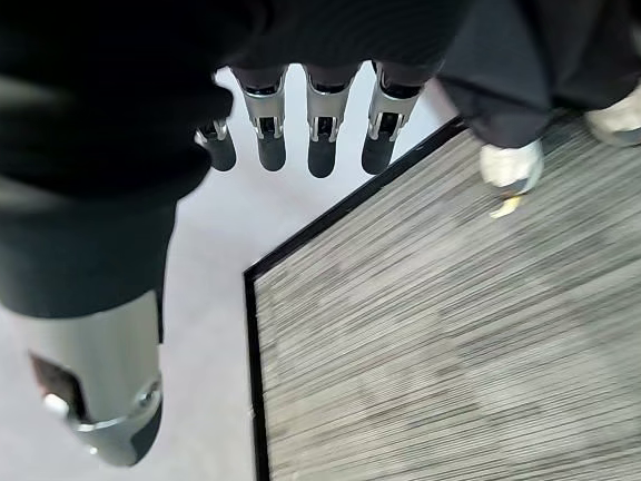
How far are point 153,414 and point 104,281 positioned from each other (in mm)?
42

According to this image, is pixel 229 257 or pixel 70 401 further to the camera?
pixel 229 257

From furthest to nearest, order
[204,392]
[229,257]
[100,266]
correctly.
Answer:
[229,257]
[204,392]
[100,266]

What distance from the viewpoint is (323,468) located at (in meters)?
0.753

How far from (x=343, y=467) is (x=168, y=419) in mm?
378

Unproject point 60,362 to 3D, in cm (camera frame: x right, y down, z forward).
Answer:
(-4.8, 2.3, 6.2)

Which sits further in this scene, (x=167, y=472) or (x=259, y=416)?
(x=259, y=416)

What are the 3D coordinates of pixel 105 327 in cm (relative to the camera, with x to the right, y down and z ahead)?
(-4.1, 1.6, 6.4)

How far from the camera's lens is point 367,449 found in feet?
2.334

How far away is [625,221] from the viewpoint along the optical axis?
59.3 centimetres

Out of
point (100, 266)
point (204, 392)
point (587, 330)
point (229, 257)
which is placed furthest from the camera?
point (229, 257)

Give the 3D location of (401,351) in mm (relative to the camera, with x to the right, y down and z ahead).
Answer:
(165, 231, 746)

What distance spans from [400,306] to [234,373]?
1.519 ft

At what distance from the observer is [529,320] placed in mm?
626

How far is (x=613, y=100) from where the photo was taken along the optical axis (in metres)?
0.608

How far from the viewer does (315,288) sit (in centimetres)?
96.4

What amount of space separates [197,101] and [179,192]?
0.054 feet

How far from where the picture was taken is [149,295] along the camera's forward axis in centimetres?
7.0

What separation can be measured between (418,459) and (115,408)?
2.338ft

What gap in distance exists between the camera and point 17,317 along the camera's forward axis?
0.059 meters

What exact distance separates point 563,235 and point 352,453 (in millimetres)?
573

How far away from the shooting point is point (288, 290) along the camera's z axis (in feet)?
3.384

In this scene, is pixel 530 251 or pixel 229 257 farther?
pixel 229 257
